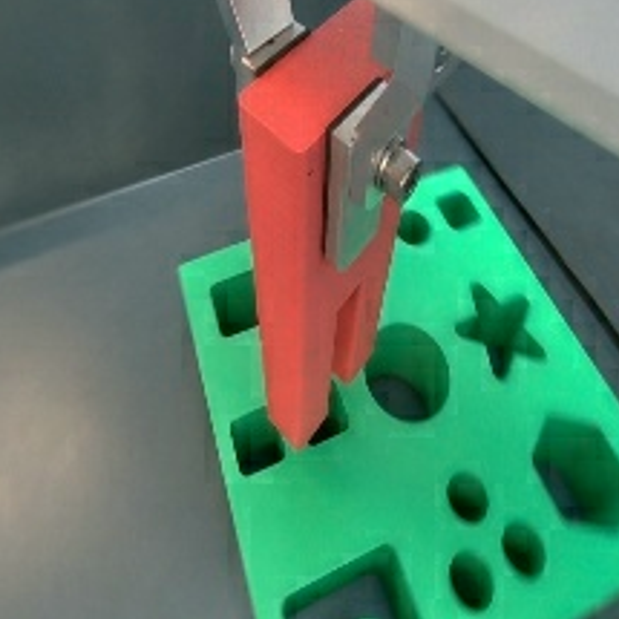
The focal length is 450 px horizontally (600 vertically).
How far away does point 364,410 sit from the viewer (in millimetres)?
267

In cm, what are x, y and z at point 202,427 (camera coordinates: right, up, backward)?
(-7.4, -6.1, -31.0)

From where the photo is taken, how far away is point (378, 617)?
10.40 inches

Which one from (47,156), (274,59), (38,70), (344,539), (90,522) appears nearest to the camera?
(274,59)

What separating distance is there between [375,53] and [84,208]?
0.358 m

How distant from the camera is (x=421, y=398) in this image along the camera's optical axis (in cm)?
32.5

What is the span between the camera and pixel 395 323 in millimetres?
295

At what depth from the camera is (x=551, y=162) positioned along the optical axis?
41.1 centimetres

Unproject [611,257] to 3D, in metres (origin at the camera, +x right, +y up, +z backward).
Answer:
(0.236, 0.031, -0.359)

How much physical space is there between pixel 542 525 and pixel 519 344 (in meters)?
0.095

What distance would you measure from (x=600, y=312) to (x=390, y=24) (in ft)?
1.107

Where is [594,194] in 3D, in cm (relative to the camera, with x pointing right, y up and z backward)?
(23.7, 7.2, -38.1)

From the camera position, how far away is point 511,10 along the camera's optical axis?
0.068 meters

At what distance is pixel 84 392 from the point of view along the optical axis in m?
0.317

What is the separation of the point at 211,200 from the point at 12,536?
24.6cm

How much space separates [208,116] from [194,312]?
7.19 inches

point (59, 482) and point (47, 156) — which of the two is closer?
point (59, 482)

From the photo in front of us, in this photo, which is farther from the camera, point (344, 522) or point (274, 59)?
point (344, 522)

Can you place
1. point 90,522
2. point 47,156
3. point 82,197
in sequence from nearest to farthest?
point 90,522 → point 47,156 → point 82,197

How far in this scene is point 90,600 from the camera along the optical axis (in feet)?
0.850

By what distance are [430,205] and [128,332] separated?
0.242 metres

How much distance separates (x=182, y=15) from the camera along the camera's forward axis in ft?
1.190
